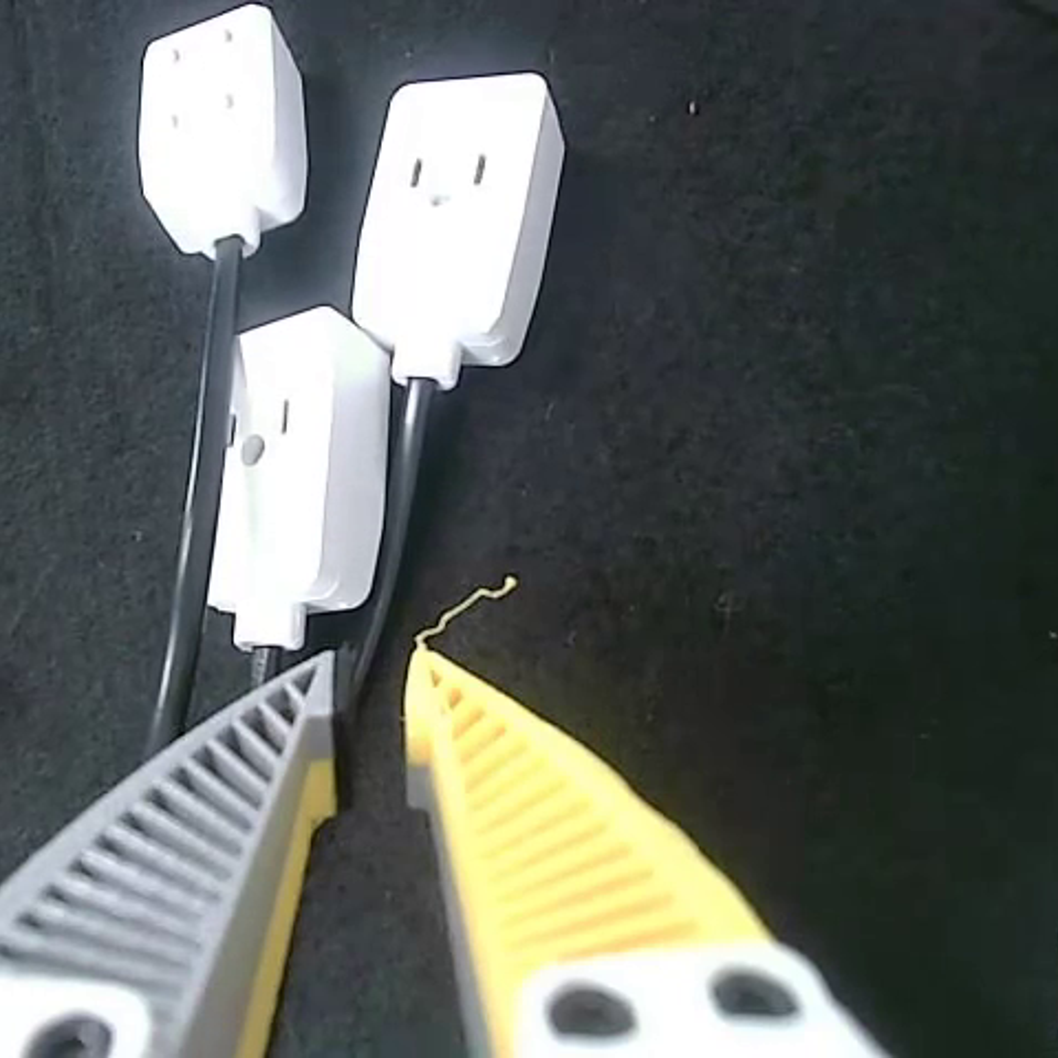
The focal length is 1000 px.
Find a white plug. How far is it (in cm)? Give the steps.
Position in the image: (457, 219)
Edges: (429, 376), (483, 77)
Span in the image = sqrt((483 - 429)^2 + (376 - 77)^2) = 304 px
Real span ≈ 5.4 cm
Depth = focal length * real span / span in the image = 1000 * 5.4 / 304 = 17.8 cm
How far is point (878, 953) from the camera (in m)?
0.133
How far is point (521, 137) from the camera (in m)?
0.170
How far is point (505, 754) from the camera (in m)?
0.118
